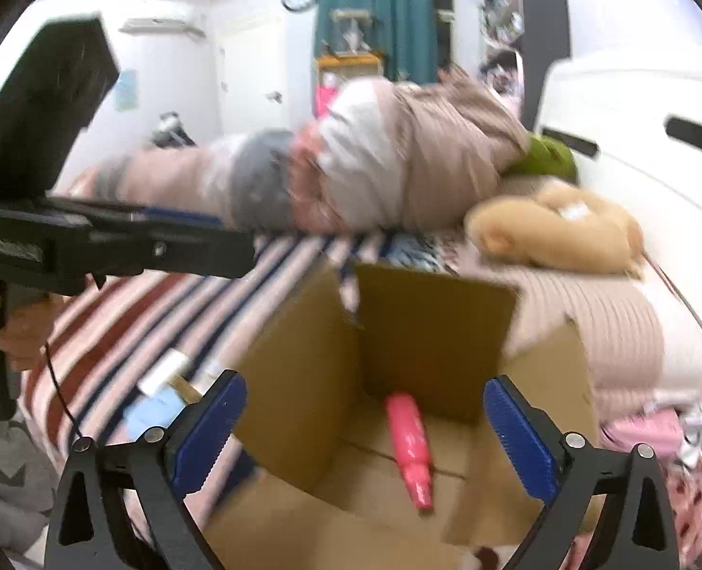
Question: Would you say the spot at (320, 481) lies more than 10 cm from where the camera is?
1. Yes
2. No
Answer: 1. Yes

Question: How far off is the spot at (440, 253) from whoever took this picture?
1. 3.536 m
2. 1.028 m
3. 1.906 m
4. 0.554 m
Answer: 4. 0.554 m

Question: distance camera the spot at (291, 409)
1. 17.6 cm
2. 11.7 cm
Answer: 1. 17.6 cm

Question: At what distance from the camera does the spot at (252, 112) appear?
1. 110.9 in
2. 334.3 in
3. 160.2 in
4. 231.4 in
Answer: 1. 110.9 in

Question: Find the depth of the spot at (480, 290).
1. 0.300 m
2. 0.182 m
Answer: 2. 0.182 m

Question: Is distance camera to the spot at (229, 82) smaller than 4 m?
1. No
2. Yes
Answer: 2. Yes

